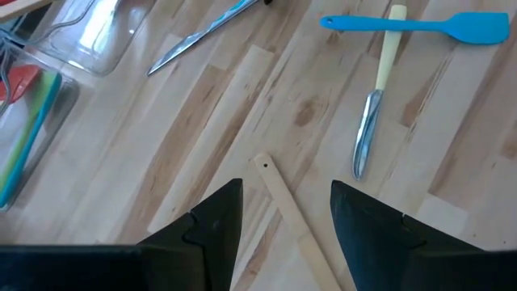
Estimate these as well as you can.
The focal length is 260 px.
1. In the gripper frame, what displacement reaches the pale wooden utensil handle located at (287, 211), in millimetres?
Right by 21 mm, down by 117 mm, forward by 164 mm.
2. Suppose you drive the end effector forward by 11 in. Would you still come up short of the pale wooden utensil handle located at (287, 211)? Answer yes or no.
No.
